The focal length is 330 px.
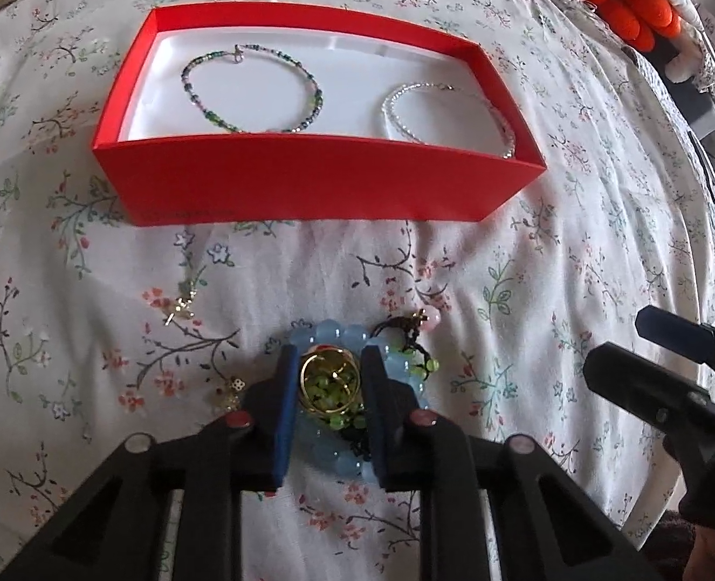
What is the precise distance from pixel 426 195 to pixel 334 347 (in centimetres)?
7.6

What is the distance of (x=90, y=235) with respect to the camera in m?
0.11

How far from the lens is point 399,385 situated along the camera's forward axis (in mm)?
98

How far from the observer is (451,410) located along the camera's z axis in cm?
14.4

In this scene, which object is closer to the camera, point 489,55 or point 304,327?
point 304,327

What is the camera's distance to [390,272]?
0.15 meters

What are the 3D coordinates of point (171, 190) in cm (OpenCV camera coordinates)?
(-6.7, -3.6, 10.3)

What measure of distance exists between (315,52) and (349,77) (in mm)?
23

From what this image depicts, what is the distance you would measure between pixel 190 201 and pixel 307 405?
92mm

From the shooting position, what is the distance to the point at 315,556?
4.31 inches

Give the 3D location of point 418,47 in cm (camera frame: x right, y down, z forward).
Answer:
(3.8, -13.5, 14.7)

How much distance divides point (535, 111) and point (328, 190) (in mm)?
229

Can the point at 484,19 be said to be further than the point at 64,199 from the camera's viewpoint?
Yes

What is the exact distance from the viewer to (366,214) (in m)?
0.15

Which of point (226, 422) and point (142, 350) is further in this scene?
point (142, 350)

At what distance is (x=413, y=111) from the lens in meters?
0.14

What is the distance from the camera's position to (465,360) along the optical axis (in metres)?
0.15

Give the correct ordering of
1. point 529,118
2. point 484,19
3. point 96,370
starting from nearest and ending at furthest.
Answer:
1. point 96,370
2. point 529,118
3. point 484,19

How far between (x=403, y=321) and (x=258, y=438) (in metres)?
0.09

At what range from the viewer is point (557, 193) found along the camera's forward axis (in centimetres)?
19.8

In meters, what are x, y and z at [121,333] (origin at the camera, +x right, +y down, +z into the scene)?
(-0.094, 0.019, 0.108)

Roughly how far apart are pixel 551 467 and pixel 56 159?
23.3cm

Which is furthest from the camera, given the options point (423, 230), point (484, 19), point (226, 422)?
point (484, 19)
